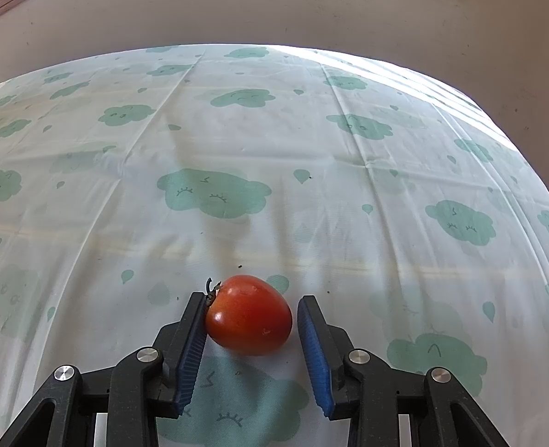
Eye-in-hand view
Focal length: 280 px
- What's the z-distance of the loose red tomato seen at <249, 315> from the camera?
[A] 5.8 cm
[B] 9.9 cm
- B
- Say the depth of the spot at <25, 344>.
[A] 35.3 cm
[B] 9.4 cm
[C] 18.2 cm
[D] 68.6 cm
- B
- How far from the loose red tomato seen at <249, 315> is the table seen at <297, 147>?
[A] 29.4 cm
[B] 15.3 cm
- B
- how about the table seen at <297, 147>, is it farther than 40 cm from the camera
[A] No
[B] Yes
- A
- Please report the distance between the lens and the spot at <225, 322>.
[A] 23.1 cm
[B] 15.1 cm
[C] 9.8 cm
- C
- Does the spot at <249, 120> appear closer to the camera than the spot at <131, 438> in this picture?
[A] No
[B] Yes
- A
